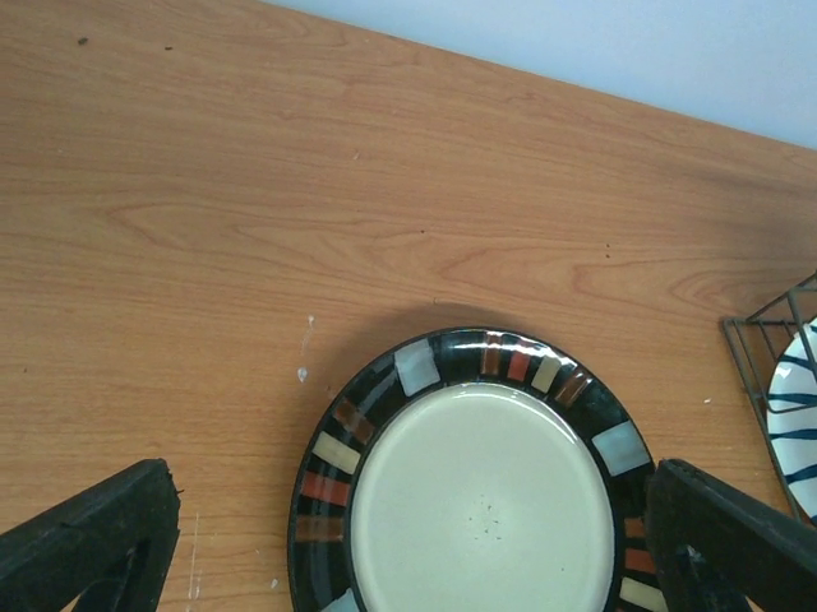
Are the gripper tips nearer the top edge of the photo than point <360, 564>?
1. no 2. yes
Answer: 2
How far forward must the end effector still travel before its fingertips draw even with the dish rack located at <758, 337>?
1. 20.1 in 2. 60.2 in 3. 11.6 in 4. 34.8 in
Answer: 3
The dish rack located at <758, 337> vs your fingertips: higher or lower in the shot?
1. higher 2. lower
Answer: 1
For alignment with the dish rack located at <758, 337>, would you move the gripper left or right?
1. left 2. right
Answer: 2
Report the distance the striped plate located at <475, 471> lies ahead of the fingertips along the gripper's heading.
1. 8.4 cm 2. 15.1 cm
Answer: 2
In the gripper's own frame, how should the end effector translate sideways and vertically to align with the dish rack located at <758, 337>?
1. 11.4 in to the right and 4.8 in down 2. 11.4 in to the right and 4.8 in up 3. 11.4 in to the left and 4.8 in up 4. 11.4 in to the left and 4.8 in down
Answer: 1
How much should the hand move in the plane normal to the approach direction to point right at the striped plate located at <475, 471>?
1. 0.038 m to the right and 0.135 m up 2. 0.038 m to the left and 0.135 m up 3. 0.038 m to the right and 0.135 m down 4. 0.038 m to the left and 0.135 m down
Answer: 3
